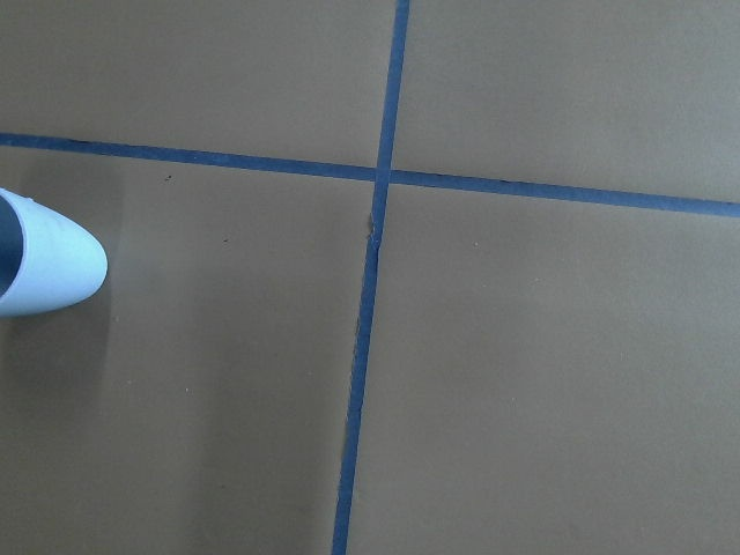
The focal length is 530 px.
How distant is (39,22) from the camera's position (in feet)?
1.358

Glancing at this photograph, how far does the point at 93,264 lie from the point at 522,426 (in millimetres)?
320

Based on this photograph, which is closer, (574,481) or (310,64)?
(574,481)

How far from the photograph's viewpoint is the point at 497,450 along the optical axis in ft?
1.230

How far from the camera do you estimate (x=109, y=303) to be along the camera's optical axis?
395 mm

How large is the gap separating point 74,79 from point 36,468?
293 mm

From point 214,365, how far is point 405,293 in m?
0.148

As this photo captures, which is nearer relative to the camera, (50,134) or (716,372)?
(716,372)

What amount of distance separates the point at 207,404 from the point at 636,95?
38.3cm

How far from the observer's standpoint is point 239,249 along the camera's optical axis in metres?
0.393

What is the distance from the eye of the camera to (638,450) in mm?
370

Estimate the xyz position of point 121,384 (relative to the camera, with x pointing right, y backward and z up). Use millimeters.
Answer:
(-182, -390, -79)

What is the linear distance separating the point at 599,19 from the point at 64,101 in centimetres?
40.7

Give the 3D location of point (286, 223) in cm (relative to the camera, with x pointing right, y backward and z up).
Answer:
(-6.3, -39.3, 3.8)

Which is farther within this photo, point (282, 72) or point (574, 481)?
point (282, 72)

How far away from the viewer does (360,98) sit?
0.397 meters

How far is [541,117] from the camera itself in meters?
0.390

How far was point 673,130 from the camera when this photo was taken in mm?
385

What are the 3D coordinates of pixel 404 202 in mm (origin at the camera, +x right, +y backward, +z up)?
(24, -391, 53)

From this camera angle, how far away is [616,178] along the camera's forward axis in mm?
385

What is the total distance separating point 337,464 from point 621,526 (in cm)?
20.1
